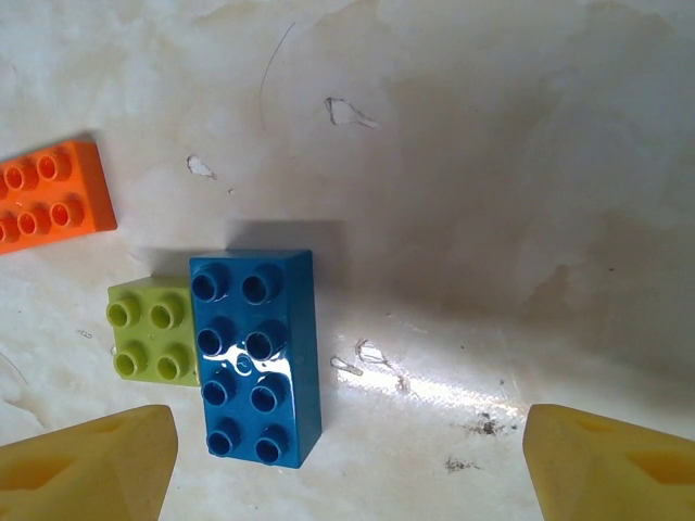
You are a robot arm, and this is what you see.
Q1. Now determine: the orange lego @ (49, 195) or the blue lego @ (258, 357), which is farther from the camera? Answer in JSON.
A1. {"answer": "orange lego"}

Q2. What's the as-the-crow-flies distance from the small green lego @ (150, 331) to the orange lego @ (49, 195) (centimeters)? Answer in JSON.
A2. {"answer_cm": 6.4}

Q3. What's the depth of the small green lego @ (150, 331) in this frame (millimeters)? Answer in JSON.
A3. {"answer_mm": 133}

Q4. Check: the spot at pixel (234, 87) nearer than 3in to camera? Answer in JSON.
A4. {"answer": false}

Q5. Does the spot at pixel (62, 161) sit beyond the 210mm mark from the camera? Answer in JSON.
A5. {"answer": false}

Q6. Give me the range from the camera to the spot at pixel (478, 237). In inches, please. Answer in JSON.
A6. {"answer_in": 4.6}

